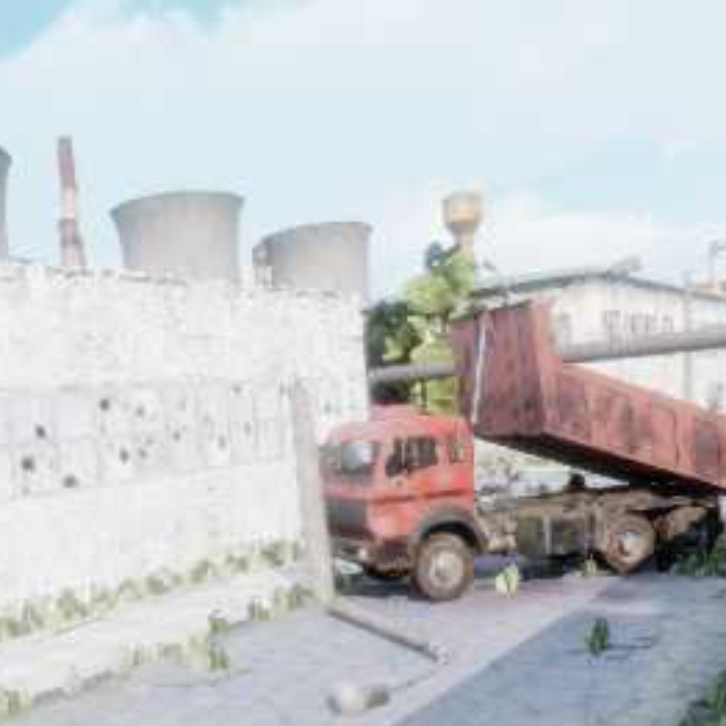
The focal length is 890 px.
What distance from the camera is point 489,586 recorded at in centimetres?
1972

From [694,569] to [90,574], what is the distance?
517 inches

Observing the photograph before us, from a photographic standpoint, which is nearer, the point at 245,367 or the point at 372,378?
the point at 245,367

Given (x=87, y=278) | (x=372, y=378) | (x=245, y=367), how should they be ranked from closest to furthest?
(x=87, y=278) < (x=245, y=367) < (x=372, y=378)

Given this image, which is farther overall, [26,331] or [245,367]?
[245,367]

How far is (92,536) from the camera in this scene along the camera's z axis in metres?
20.3

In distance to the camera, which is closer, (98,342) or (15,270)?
(15,270)

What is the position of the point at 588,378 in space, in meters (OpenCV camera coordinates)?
(4.34, 0.50, 19.73)

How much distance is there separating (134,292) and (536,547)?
37.5ft

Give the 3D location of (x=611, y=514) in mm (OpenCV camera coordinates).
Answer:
(5037, 3347, 20098)

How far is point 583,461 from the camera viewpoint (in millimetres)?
21961

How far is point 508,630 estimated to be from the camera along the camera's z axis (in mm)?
15816

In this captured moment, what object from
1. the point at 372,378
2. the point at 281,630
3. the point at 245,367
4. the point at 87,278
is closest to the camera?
the point at 281,630

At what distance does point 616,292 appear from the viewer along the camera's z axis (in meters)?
55.1

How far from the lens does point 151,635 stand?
16.3 meters

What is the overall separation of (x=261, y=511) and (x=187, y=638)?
1148 cm

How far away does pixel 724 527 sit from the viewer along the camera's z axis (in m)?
21.4

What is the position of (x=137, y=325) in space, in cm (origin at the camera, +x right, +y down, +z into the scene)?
(-582, -94, 2253)

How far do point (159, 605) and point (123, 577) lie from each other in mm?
2293

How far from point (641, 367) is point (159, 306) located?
4149cm

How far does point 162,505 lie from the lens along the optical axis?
22.6 metres

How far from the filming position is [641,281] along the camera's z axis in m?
59.1

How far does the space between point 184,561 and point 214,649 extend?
27.1 feet
